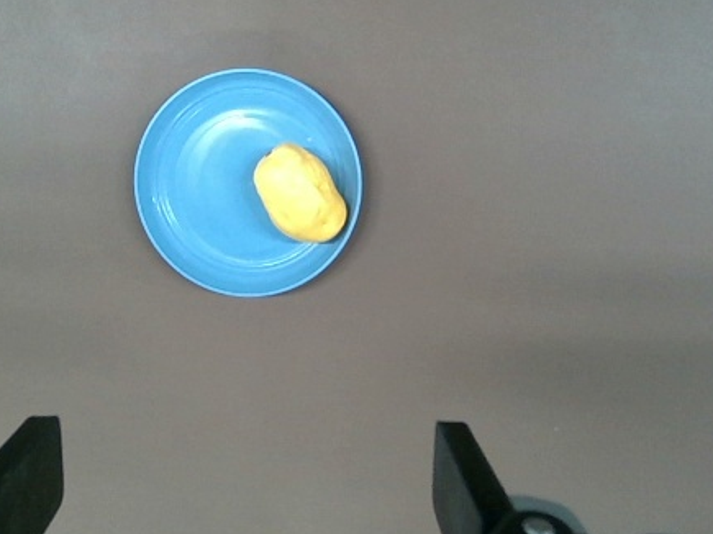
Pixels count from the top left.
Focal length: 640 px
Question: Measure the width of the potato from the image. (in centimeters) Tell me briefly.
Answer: 6.1 centimeters wide.

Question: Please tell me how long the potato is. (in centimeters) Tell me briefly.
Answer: About 8.8 centimeters, I think.

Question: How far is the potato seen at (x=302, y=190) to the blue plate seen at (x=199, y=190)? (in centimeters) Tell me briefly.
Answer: Roughly 10.4 centimeters in a straight line.

